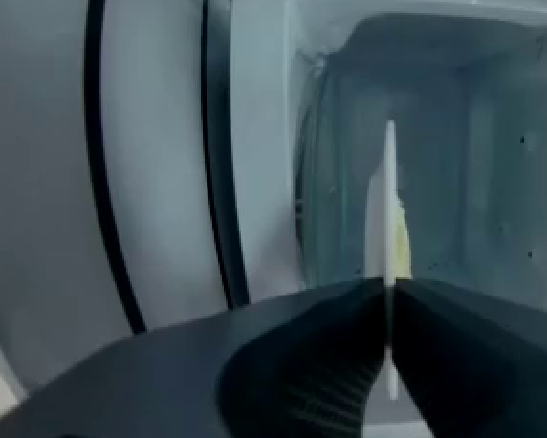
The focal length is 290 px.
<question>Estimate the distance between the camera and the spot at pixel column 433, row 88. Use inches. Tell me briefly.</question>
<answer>Approximately 11.1 in.</answer>
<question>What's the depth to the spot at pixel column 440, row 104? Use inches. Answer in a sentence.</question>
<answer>The camera is 11.4 in from the spot at pixel column 440, row 104.</answer>
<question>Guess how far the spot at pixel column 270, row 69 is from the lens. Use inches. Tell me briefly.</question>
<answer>Roughly 4.4 in from the viewpoint.</answer>
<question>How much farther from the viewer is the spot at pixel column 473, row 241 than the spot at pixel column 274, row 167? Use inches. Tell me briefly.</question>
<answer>Around 7.8 in, I think.</answer>
